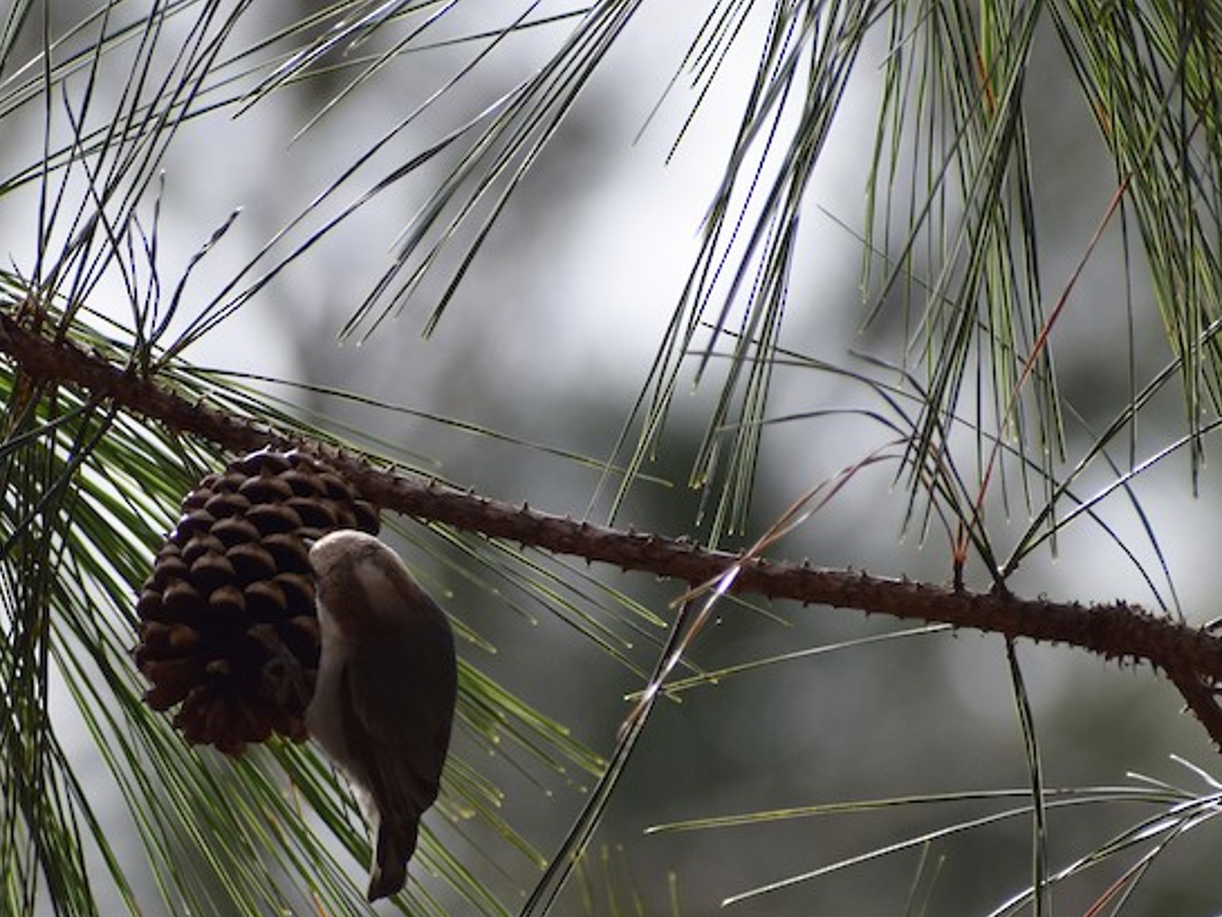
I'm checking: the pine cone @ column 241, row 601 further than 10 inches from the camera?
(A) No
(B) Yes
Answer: B
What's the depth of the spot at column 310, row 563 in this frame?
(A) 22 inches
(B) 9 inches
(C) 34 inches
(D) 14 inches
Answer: C
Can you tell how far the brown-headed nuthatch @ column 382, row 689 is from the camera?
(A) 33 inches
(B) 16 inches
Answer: A
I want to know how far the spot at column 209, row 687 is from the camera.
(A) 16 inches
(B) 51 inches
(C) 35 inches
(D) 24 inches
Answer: C
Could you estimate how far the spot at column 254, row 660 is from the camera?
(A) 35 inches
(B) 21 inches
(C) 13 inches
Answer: A
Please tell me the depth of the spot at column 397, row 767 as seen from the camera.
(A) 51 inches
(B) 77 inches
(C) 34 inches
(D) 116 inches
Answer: C
